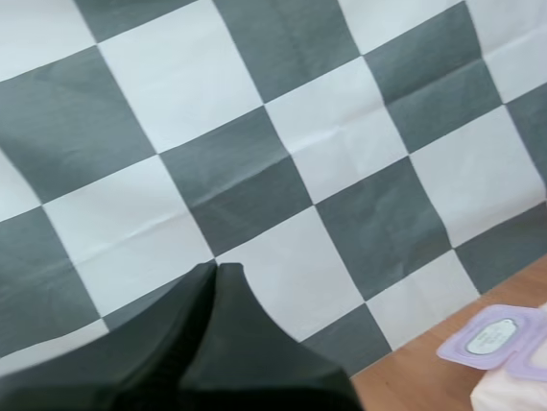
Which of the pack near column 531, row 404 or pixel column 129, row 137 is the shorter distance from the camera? The pack near column 531, row 404 is nearer.
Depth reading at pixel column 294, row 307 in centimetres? Estimated at 51.1 centimeters.
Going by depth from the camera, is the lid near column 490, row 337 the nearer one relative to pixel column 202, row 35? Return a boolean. true
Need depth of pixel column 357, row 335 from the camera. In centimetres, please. 51.8 centimeters or so.
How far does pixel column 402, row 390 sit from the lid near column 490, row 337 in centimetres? They're about 13.2 centimeters apart.
